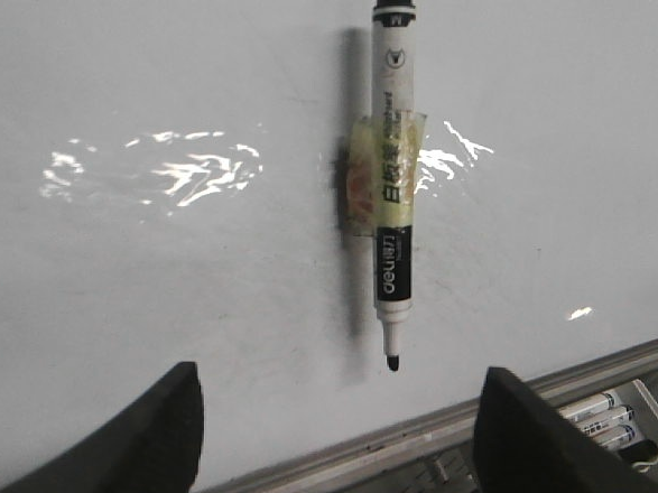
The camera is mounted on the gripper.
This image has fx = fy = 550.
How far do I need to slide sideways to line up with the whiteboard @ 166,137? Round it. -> 2 inches left
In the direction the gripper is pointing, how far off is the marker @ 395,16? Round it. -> 4 inches
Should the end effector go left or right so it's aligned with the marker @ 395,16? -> Right
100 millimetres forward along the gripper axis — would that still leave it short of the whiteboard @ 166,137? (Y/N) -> N
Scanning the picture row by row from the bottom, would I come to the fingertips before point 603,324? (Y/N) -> Y
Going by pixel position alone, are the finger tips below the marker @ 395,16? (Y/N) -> Y
